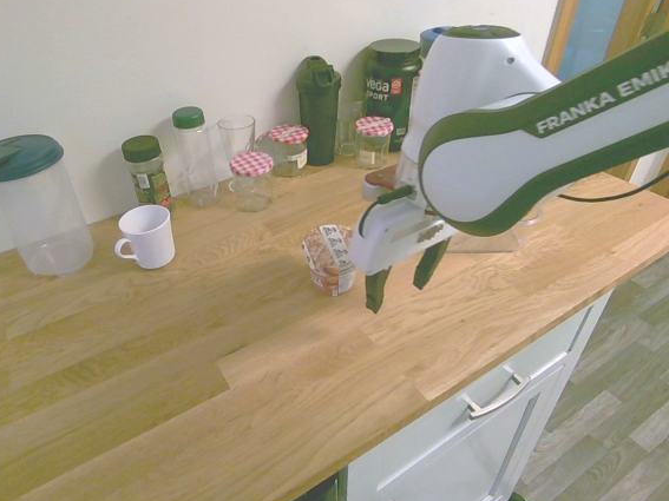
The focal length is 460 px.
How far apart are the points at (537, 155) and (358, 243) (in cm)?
22.9
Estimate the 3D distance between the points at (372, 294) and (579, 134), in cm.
34.7
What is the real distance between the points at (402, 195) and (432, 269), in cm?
18.1
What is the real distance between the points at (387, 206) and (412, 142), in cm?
7.2
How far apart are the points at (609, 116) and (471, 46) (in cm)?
15.8
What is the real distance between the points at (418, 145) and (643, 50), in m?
0.23
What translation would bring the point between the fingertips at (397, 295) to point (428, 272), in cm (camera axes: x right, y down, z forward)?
4.2, -3.1, -0.5
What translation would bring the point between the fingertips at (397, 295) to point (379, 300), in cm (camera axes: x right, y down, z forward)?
-3.4, -0.1, -4.8
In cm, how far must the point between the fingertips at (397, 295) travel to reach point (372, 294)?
6.0
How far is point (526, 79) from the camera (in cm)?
39.5
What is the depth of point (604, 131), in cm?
28.1
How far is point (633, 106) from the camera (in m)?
0.27
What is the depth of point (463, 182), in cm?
34.4
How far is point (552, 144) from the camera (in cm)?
30.2
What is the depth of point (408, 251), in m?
0.55
